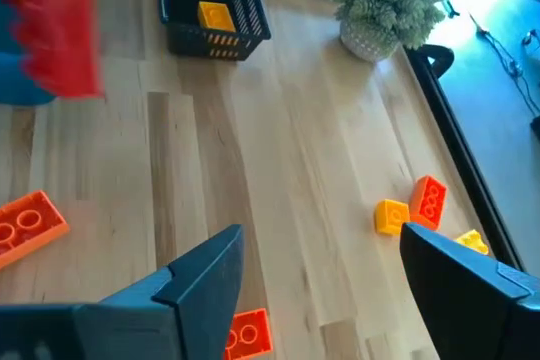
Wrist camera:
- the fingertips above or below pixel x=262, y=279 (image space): above
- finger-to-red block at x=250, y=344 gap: 7 inches
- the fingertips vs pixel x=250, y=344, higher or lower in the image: higher
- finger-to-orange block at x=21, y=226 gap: 9 inches
